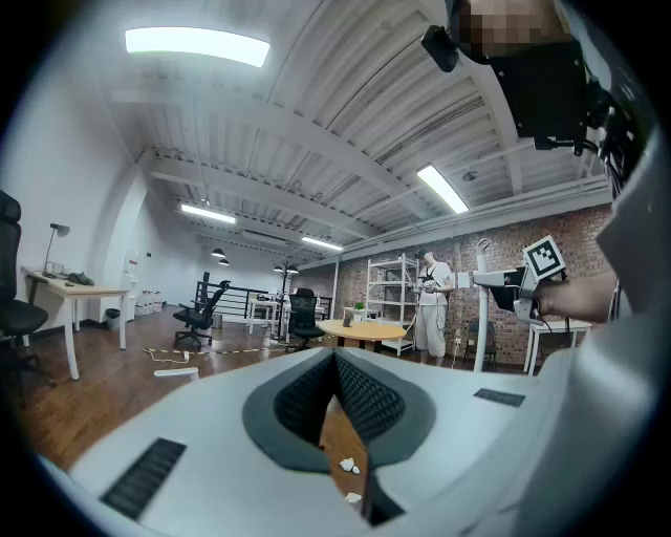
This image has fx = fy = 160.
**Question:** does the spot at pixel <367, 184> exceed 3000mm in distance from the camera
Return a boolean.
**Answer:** true

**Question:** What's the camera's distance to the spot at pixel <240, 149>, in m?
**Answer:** 3.070

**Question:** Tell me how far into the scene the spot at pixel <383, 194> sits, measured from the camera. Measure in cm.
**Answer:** 470.1

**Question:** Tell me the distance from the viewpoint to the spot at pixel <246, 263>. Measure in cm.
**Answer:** 950.2

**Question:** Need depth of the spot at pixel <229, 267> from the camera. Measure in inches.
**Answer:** 350.4

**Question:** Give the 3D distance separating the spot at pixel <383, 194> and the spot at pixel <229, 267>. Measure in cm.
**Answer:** 961.5

